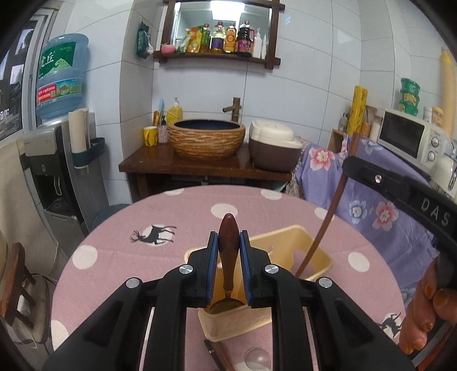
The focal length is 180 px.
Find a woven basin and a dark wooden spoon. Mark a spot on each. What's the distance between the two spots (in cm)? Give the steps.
Woven basin: at (205, 139), depth ≈ 68.7 cm
Dark wooden spoon: at (229, 232), depth ≈ 12.2 cm
Gap across the image ≈ 25.8 cm
Depth gap = 68.7 - 12.2 = 56.5 cm
Total distance = √(gap across the image² + depth gap²) = √(25.8² + 56.5²) = 62.1 cm
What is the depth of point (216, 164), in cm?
74.1
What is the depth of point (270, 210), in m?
0.489
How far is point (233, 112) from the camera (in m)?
0.949
